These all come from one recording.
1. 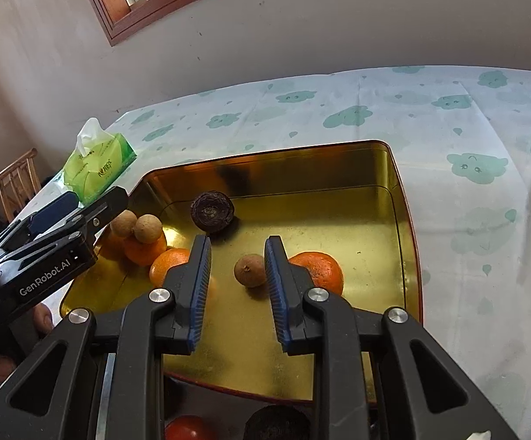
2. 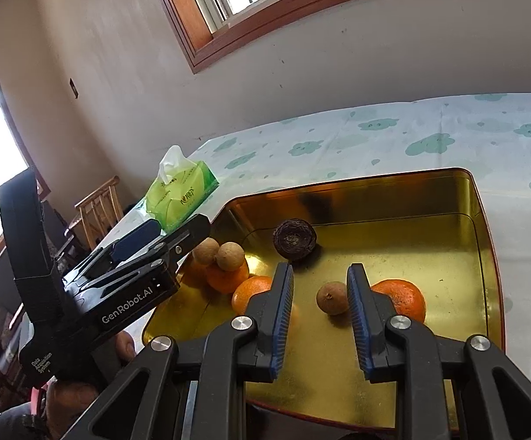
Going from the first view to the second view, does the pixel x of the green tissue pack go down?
no
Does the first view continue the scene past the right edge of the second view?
yes
